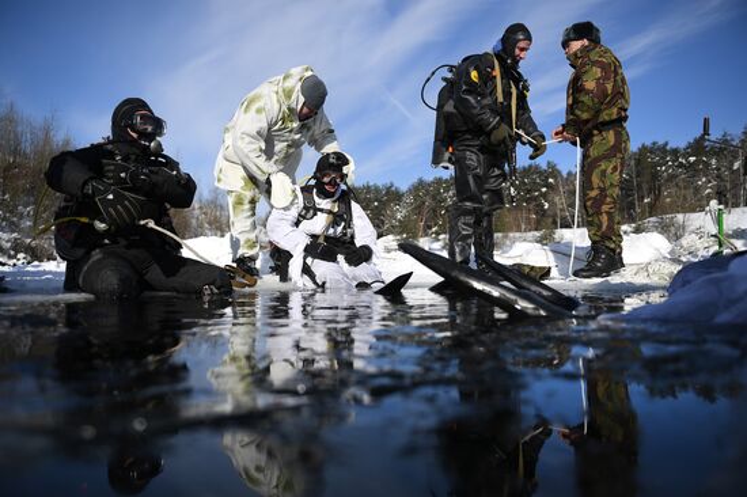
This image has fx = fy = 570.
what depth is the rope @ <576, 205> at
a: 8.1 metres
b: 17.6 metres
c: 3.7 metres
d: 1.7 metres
c
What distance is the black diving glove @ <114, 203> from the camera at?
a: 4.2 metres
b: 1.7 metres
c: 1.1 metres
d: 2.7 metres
d
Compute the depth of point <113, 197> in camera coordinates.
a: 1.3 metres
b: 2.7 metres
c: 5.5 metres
b
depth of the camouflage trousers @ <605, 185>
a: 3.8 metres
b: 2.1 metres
a
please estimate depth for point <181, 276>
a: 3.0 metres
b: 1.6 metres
a
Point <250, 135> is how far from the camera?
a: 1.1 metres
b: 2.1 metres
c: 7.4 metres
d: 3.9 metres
d
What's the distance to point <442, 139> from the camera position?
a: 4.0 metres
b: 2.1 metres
a
